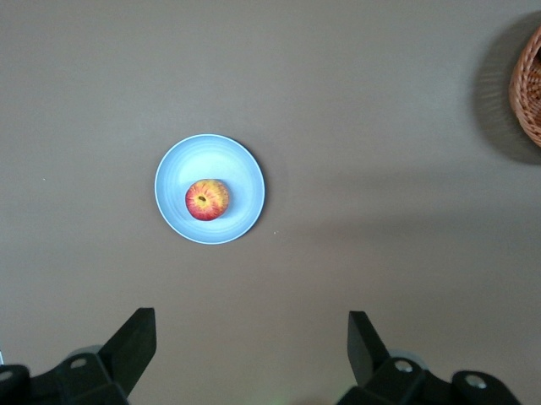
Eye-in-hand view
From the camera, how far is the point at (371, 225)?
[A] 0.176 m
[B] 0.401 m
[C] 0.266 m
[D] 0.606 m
[D] 0.606 m

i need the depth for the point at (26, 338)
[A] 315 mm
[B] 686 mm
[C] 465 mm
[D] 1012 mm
[B] 686 mm

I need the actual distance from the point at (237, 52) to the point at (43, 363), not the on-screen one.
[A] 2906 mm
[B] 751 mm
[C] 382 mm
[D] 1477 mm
[B] 751 mm

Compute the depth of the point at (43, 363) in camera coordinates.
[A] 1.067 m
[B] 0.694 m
[B] 0.694 m

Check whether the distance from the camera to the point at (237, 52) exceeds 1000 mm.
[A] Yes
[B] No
[B] No

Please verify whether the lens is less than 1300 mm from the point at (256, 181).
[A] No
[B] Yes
[B] Yes

